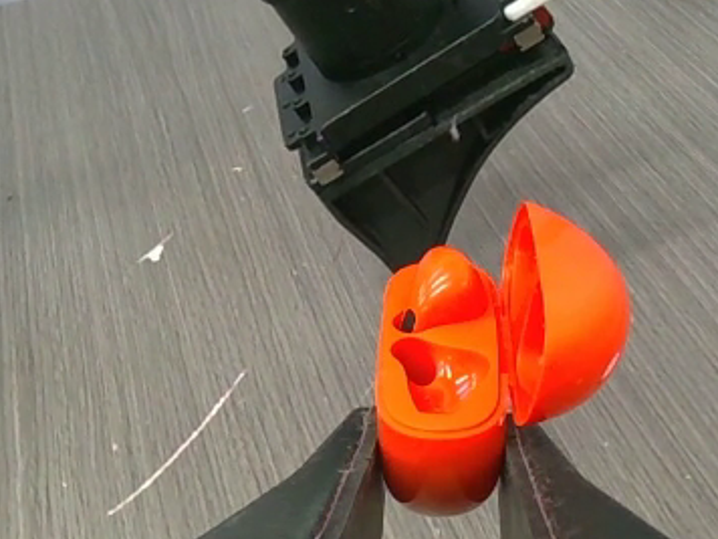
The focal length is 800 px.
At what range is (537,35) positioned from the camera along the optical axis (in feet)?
0.849

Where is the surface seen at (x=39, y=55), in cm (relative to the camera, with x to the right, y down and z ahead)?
(-21.1, -14.1, 56.7)

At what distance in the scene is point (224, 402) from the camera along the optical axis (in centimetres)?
33.8

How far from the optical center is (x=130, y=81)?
528mm

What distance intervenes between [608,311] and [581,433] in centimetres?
20.0

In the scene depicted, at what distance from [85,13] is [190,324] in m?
0.328

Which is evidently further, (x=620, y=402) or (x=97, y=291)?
(x=97, y=291)

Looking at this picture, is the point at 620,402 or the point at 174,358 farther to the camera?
the point at 174,358

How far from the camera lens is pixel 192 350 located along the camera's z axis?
0.362 metres

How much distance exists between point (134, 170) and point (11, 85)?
142 mm

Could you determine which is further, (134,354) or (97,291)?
(97,291)

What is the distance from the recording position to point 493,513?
28.1 centimetres

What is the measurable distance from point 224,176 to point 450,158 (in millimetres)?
183

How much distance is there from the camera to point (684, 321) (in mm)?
328

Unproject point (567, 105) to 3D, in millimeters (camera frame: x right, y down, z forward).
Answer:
(118, -92, 445)

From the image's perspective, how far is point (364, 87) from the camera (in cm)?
26.6

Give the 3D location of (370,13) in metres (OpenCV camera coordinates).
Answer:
(0.004, -0.078, 0.251)

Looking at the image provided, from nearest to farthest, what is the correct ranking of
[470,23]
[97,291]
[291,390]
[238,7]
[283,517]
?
1. [283,517]
2. [470,23]
3. [291,390]
4. [97,291]
5. [238,7]

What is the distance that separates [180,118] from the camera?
1.611 ft

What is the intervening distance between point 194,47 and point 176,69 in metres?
0.025

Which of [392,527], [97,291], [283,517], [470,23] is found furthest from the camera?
[97,291]

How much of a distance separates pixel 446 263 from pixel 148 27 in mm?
492

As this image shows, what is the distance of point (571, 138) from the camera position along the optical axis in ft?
1.392
